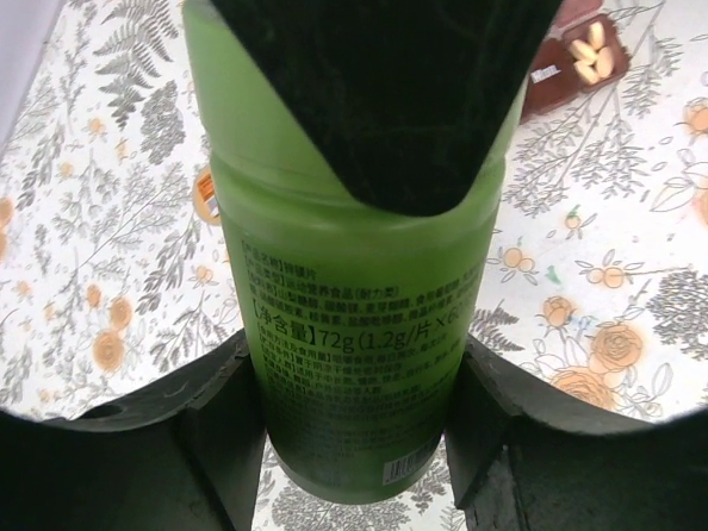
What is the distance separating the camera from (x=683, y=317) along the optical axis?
0.880 feet

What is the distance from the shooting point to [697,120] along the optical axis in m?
0.27

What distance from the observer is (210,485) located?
82 millimetres

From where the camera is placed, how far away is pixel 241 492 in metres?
0.10

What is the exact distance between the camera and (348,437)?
9.9 cm

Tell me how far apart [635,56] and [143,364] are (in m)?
0.46

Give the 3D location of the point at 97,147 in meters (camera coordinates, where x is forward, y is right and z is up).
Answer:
(0.454, -0.251, 0.116)

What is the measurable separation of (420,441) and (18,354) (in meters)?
0.55

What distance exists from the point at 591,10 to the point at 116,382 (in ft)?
1.59

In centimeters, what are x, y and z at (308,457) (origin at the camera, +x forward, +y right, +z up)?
(10.8, -1.1, -4.5)

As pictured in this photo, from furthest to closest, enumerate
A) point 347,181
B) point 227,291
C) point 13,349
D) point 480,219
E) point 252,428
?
point 13,349 > point 227,291 > point 252,428 > point 480,219 > point 347,181

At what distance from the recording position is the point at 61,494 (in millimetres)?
48

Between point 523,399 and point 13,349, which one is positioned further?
point 13,349

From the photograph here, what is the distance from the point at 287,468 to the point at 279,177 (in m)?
0.08

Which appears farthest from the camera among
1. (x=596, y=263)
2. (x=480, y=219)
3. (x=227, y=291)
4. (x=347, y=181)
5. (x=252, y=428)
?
(x=227, y=291)

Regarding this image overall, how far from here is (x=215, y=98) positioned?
6.3cm

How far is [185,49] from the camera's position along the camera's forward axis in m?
0.41

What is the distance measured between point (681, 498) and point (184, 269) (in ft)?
1.36

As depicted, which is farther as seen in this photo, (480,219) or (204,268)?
(204,268)

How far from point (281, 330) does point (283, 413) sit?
2.8 centimetres

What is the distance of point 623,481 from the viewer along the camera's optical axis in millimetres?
49

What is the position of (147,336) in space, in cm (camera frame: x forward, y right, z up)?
(43.0, -19.1, -6.5)

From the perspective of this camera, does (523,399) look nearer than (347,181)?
No
